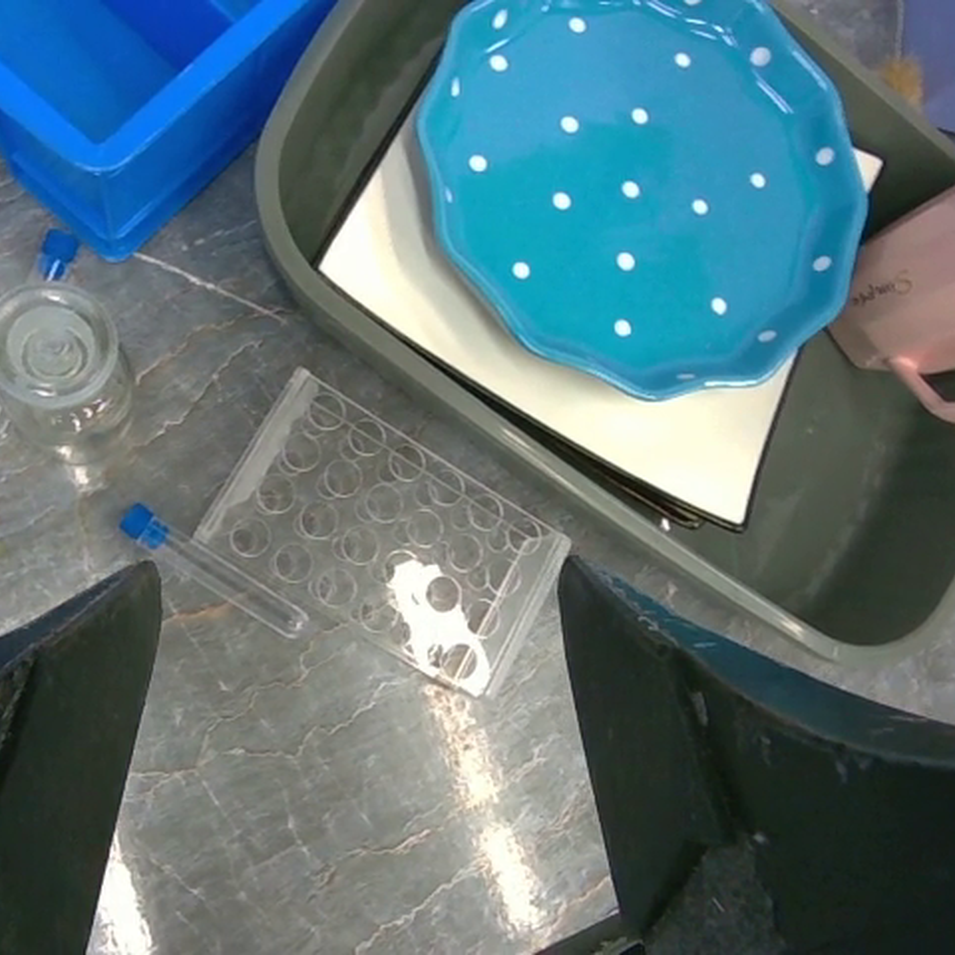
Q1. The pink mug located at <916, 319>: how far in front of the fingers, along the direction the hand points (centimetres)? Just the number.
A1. 19.9

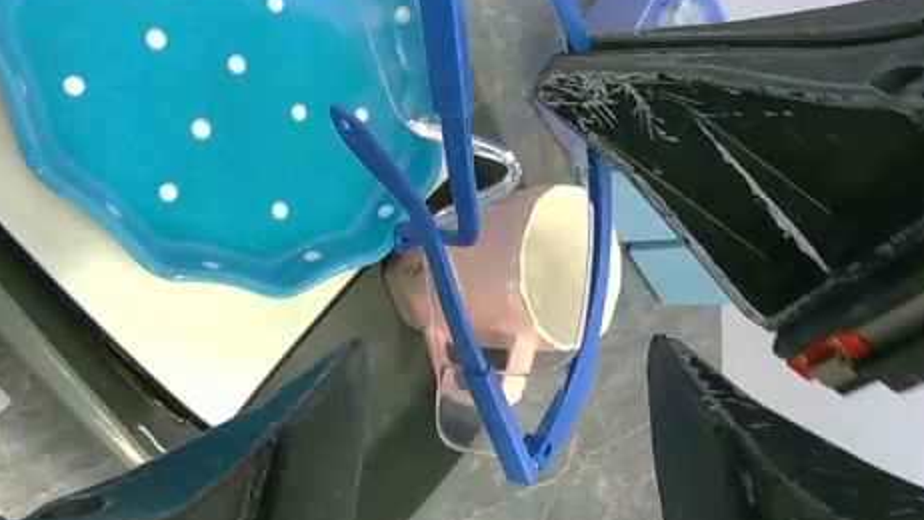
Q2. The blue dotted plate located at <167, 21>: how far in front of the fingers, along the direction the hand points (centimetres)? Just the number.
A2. 18.5

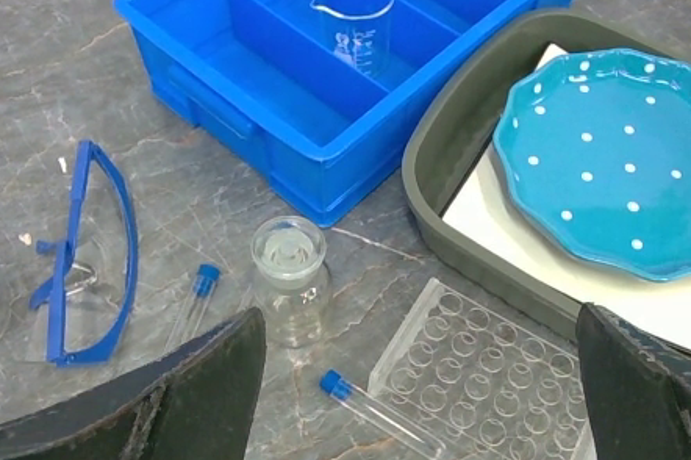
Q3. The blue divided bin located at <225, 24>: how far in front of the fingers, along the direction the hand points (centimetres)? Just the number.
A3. 36.8

